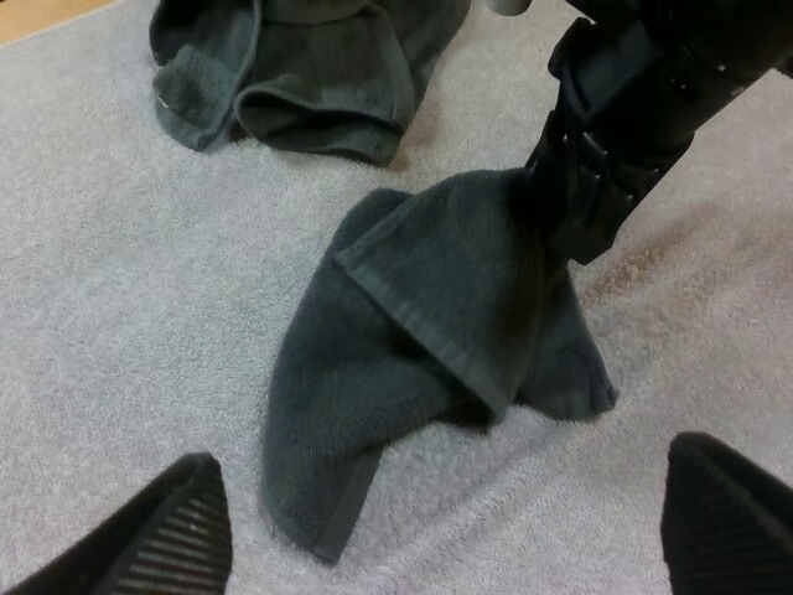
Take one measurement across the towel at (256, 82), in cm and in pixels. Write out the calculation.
Actual size: about 19.5 cm
Endpoints: (154, 82), (428, 82)
Apparent size = 428 - 154 = 274 px
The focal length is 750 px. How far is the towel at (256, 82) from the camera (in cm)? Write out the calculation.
Depth = focal length * actual size / apparent size = 750 * 19.5 / 274 = 53.4 cm
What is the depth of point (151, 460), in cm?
39.1
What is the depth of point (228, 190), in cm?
50.0
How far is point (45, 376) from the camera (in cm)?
41.3
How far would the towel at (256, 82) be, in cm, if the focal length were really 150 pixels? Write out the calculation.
Depth = focal length * actual size / apparent size = 150 * 19.5 / 274 = 10.7 cm
